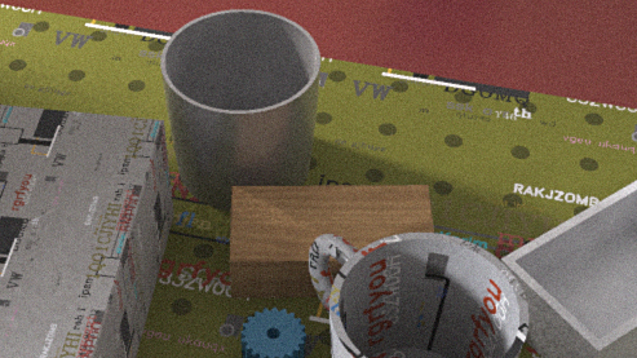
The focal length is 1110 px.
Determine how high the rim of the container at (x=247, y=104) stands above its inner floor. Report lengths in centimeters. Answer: 7.0cm.
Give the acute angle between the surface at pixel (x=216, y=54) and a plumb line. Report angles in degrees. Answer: 2 deg.
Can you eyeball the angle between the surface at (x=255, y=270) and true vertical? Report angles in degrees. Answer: 0 deg.
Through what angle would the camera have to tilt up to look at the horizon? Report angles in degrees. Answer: 46 deg.
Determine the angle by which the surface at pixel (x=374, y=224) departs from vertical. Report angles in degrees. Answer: 90 deg.
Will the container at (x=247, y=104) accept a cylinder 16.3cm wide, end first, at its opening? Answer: No.
